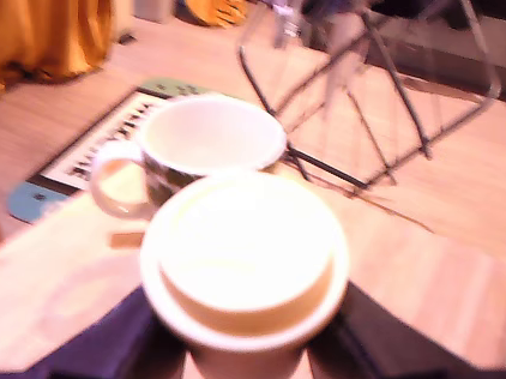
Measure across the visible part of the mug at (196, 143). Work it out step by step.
Real size ≈ 11.2 cm
Edges: (90, 187), (269, 114)
Size in the image = sqrt((269 - 90)^2 + (187 - 114)^2) = 193 px
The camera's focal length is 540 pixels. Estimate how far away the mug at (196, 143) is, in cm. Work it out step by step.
Distance = focal length * real size / size in the image = 540 * 11.2 / 193 = 31.3 cm
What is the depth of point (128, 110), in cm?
184.8
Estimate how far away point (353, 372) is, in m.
0.08
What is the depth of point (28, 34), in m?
1.81
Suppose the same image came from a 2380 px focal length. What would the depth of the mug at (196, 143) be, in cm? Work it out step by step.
Distance = focal length * real size / size in the image = 2380 * 11.2 / 193 = 138.1 cm
